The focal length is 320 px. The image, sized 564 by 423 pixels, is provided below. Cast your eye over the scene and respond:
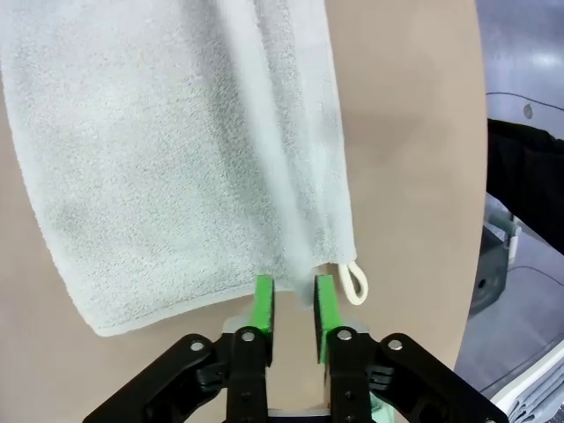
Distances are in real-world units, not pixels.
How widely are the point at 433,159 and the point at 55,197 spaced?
0.23m

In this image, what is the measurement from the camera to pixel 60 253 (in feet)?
0.52

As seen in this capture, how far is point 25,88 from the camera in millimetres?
122

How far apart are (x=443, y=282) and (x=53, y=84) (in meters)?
0.30

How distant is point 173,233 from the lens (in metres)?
0.17

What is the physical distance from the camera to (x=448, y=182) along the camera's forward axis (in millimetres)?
198

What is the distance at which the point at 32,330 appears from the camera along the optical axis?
0.554 ft

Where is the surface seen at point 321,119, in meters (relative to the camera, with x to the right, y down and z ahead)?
(0.020, -0.054, 0.165)

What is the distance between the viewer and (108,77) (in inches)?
5.27

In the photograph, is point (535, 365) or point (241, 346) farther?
point (535, 365)

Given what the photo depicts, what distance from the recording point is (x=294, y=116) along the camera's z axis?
0.16 m

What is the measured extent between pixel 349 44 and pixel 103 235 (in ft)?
0.57

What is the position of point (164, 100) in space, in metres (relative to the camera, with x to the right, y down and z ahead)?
(-0.060, -0.060, 0.145)

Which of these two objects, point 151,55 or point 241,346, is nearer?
point 241,346

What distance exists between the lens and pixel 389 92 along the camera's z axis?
0.17 meters

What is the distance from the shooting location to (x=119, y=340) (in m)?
0.18

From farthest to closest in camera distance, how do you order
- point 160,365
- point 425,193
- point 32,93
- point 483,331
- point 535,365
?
point 483,331, point 535,365, point 425,193, point 32,93, point 160,365

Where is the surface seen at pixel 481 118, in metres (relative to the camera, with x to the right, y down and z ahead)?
(0.140, -0.072, 0.188)

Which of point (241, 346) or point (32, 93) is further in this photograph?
point (32, 93)

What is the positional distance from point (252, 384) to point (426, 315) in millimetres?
204

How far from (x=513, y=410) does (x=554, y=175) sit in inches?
17.12

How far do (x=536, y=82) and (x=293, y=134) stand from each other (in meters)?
1.80

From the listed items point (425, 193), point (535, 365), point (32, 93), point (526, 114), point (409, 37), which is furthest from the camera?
point (526, 114)
